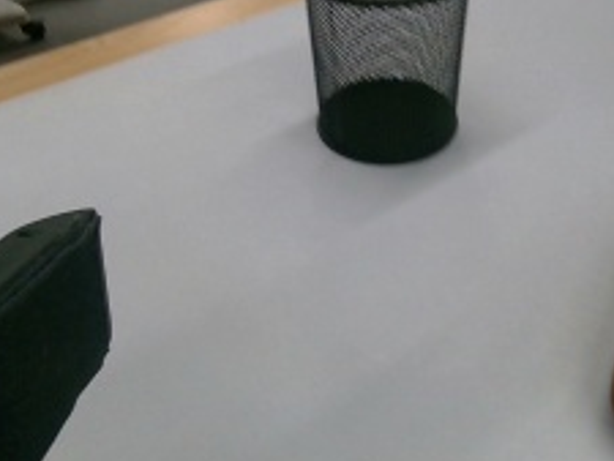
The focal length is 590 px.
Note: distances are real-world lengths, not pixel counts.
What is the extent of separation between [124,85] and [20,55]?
60.24 inches

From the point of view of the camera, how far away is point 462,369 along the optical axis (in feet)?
0.76

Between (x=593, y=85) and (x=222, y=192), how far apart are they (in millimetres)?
243

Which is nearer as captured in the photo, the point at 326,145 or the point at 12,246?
the point at 12,246

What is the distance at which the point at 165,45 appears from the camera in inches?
17.19

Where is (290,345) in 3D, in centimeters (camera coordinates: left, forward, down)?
(0.6, 24.6, 4.7)

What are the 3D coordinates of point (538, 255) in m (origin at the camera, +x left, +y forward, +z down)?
(-0.107, 0.270, 0.011)

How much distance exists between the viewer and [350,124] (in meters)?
0.31

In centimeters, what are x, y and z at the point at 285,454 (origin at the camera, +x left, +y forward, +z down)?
(0.7, 21.4, 7.9)

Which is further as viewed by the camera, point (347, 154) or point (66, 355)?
point (347, 154)

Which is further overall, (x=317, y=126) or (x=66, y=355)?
(x=317, y=126)

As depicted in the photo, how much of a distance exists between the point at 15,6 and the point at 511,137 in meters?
1.82

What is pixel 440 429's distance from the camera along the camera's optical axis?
216 millimetres

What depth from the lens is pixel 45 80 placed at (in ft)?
1.47

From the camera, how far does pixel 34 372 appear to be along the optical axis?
0.07 meters

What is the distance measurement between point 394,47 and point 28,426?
0.786ft

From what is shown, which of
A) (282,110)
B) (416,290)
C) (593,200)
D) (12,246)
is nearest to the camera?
(12,246)

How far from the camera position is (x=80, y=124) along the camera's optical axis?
0.37m

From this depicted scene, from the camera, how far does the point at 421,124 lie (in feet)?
1.01

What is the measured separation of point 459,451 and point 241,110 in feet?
0.79

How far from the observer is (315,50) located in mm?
306

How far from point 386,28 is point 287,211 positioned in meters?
0.10

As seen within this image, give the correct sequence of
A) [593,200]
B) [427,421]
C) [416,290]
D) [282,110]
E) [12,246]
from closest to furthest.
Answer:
[12,246]
[427,421]
[416,290]
[593,200]
[282,110]
